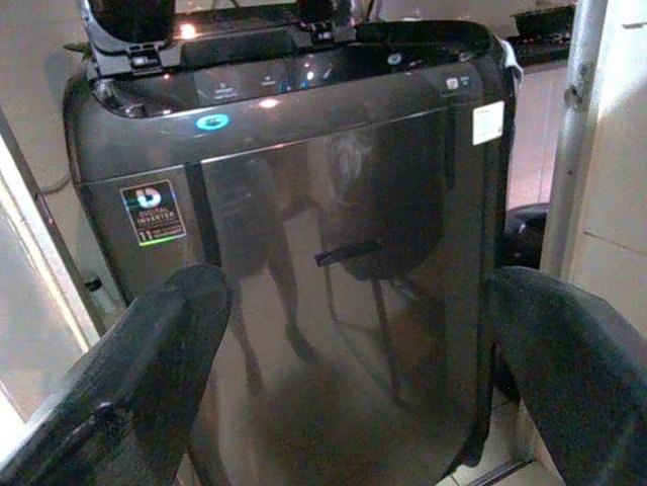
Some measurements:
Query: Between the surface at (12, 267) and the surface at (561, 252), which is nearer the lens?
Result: surface at (12, 267)
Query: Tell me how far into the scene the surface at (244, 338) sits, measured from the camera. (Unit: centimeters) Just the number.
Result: 45.8
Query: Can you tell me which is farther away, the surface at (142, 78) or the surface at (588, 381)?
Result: surface at (142, 78)
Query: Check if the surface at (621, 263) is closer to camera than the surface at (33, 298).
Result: no
